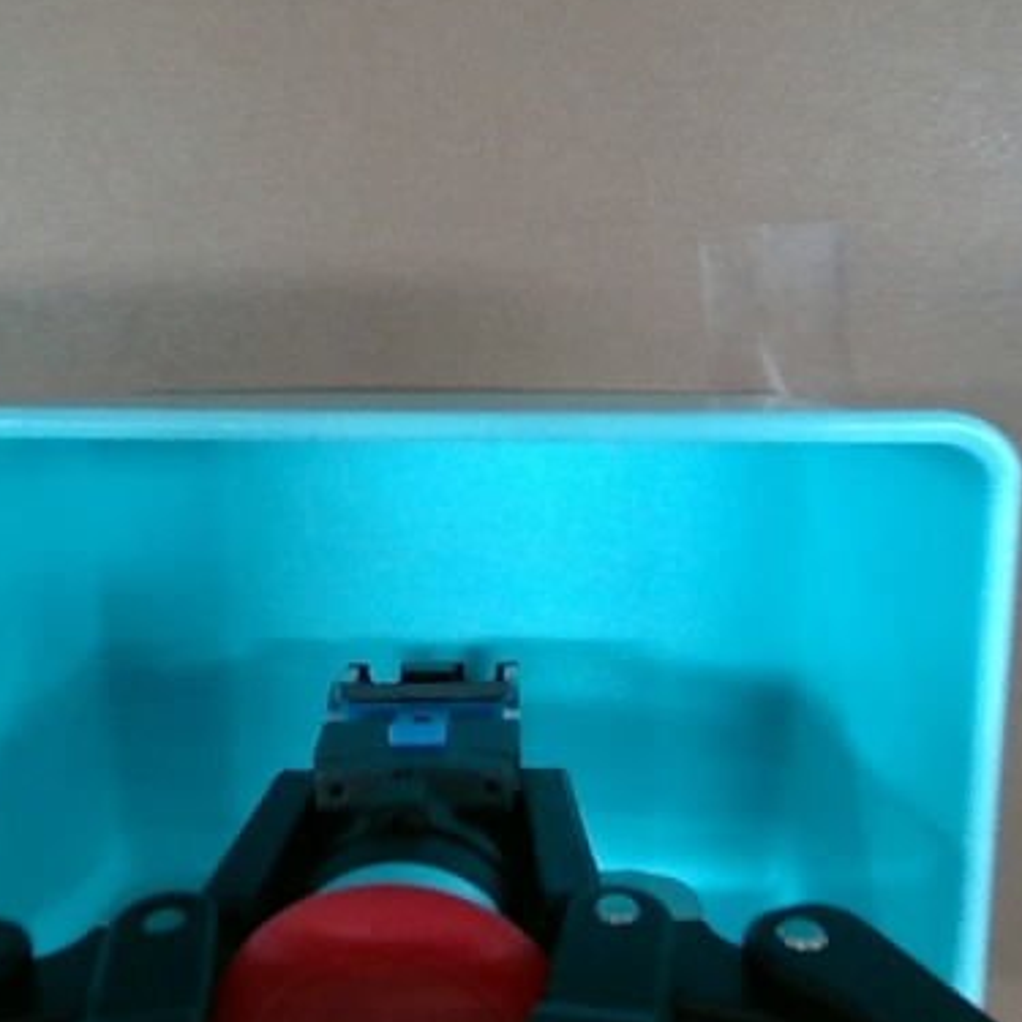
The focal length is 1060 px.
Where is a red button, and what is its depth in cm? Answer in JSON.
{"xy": [374, 1007], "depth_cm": 10.1}
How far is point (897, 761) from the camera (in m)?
0.143
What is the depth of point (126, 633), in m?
0.190
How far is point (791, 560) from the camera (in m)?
0.181
